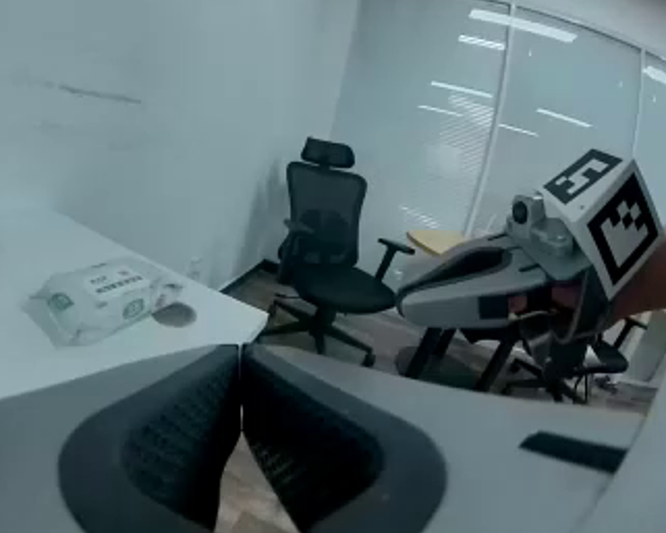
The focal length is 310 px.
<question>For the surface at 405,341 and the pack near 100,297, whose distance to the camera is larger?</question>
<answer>the surface at 405,341</answer>
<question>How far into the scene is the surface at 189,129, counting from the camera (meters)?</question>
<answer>1.073 meters</answer>
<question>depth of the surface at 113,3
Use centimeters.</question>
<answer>49.6 centimeters</answer>
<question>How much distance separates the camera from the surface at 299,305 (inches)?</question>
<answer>91.0 inches</answer>
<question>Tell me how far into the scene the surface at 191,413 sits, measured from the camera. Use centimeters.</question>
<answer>8.0 centimeters</answer>
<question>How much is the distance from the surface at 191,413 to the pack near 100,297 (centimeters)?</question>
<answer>37.7 centimeters</answer>
